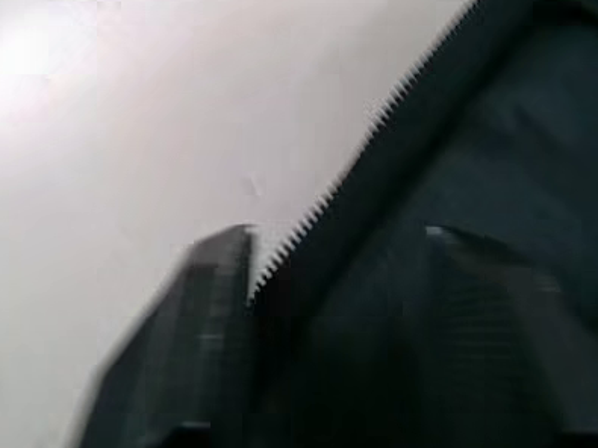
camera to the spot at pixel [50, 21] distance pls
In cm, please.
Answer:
Roughly 16.1cm.
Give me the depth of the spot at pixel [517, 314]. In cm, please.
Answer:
6.7cm.
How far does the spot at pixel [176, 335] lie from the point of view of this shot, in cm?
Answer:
Approximately 6.7cm.
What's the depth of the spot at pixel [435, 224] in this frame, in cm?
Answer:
10.8cm or so.
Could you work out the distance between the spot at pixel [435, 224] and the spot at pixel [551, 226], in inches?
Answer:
Around 0.9in, point to point.
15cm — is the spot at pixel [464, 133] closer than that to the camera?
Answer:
Yes.
